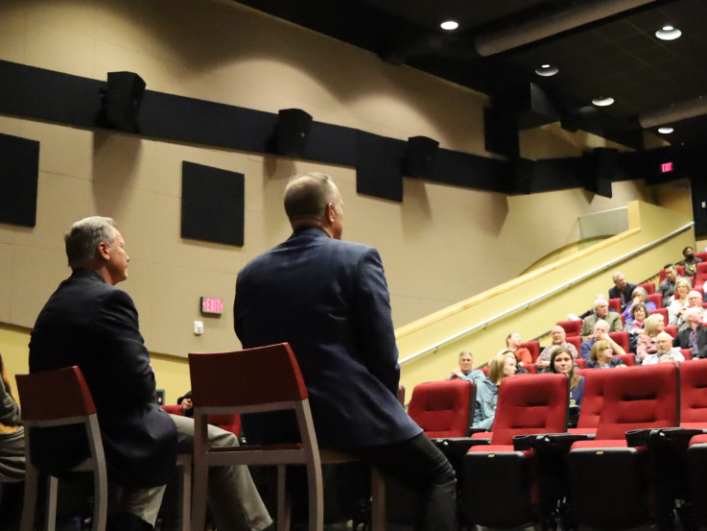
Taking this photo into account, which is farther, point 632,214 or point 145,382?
point 632,214

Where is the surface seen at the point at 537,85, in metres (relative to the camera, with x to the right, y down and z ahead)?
(2.26, -2.20, 11.70)

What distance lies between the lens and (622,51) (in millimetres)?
10737

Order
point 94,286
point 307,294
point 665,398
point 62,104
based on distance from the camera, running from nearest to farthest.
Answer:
point 307,294
point 94,286
point 665,398
point 62,104

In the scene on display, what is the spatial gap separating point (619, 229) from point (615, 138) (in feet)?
5.00

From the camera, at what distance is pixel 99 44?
8.66m

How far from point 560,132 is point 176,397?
714 centimetres

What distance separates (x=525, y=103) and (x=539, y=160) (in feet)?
3.50

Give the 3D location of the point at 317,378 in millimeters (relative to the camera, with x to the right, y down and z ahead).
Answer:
(-77, 248, 2135)

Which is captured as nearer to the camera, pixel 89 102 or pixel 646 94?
pixel 89 102

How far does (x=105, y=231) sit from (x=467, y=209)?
29.3ft

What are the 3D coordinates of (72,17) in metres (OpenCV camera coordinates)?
(-2.36, -2.09, 8.52)

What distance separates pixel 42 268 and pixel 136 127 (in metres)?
1.50

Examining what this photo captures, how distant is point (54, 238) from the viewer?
26.4 feet

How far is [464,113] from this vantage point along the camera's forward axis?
38.3 feet

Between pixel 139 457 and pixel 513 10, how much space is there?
836 cm

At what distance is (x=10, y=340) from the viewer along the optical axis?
25.4 feet

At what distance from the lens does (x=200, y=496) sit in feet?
6.87

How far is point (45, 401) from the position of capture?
2456 mm

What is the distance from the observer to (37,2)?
27.3ft

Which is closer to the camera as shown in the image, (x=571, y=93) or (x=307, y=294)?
(x=307, y=294)

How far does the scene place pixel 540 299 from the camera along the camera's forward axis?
9.87m

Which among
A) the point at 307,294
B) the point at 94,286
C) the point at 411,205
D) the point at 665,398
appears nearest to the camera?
the point at 307,294
